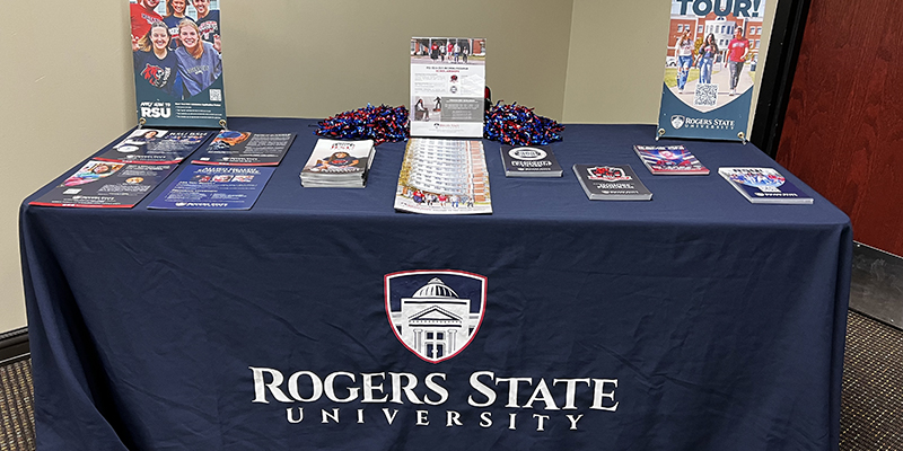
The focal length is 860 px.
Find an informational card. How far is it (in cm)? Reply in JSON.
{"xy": [106, 185], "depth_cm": 188.8}
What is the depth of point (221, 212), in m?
1.780
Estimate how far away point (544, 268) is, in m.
1.820
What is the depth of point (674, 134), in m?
2.253
